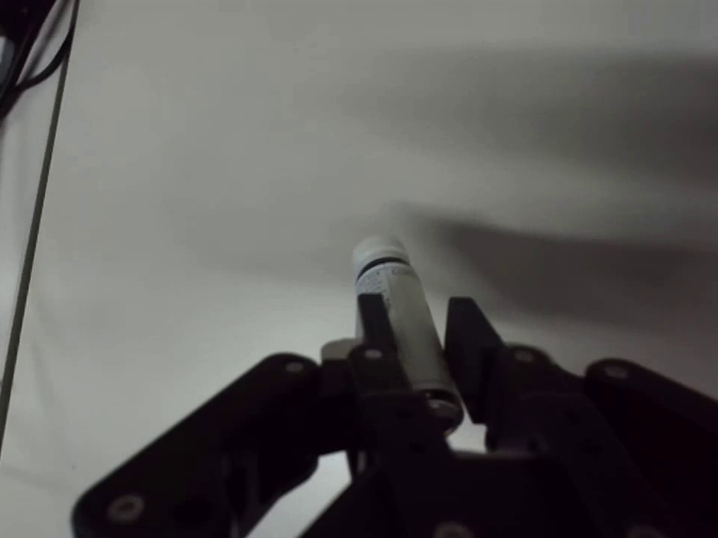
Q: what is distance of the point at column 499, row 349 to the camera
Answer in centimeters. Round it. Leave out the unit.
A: 14
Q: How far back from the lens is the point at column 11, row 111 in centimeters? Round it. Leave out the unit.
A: 36
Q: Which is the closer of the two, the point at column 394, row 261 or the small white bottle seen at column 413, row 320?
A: small white bottle seen at column 413, row 320
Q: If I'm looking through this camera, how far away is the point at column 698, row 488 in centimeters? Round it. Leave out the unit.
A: 11
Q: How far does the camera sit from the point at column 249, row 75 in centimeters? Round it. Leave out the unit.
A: 33
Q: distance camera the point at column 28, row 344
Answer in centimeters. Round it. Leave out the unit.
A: 35
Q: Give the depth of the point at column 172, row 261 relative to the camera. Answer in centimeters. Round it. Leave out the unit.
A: 33
